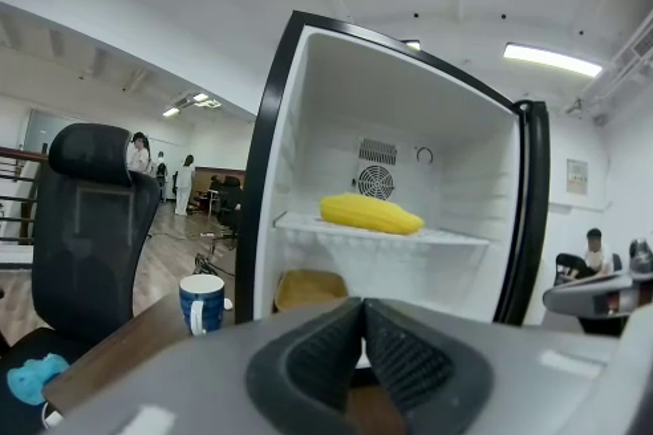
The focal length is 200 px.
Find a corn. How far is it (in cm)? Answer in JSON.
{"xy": [370, 212], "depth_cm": 29.2}
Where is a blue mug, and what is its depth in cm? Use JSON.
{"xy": [202, 304], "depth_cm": 24.5}
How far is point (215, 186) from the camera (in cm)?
392.9
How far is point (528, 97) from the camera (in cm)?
259.9
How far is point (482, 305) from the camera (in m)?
0.314
